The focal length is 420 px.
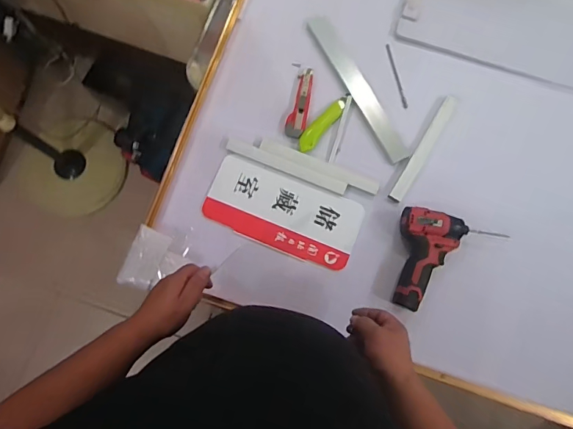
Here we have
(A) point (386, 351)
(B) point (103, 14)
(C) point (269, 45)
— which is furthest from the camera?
(B) point (103, 14)

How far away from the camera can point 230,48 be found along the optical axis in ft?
2.890

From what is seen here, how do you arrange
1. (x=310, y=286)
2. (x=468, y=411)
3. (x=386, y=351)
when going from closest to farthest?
(x=386, y=351)
(x=310, y=286)
(x=468, y=411)

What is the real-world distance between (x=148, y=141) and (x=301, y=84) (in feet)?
2.883

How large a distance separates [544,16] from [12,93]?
1.884m

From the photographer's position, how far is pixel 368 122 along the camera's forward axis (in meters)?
0.851

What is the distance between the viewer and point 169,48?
4.142 ft

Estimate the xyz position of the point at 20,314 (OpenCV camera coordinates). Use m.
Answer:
(-1.015, 0.382, 1.587)

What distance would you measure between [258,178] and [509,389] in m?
0.645

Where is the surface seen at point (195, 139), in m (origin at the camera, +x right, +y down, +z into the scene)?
(-0.182, -0.151, 0.836)

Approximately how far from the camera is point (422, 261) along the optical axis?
76.1 centimetres

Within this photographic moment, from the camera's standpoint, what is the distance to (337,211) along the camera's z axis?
0.823 metres

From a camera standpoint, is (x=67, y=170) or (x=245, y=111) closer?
(x=245, y=111)

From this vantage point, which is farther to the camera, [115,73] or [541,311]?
[115,73]

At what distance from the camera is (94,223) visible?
65.43 inches

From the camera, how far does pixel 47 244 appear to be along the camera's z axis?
165.1 cm

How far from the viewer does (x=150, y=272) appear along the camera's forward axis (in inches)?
30.60

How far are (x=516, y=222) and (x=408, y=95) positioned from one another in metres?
0.366

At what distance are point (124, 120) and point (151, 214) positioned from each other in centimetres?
91.5

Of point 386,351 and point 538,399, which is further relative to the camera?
point 538,399

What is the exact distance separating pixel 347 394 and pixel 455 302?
47.9 cm

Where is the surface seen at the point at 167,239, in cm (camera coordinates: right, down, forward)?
(-22.7, 4.7, 79.2)

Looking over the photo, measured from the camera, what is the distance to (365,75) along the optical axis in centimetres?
89.2
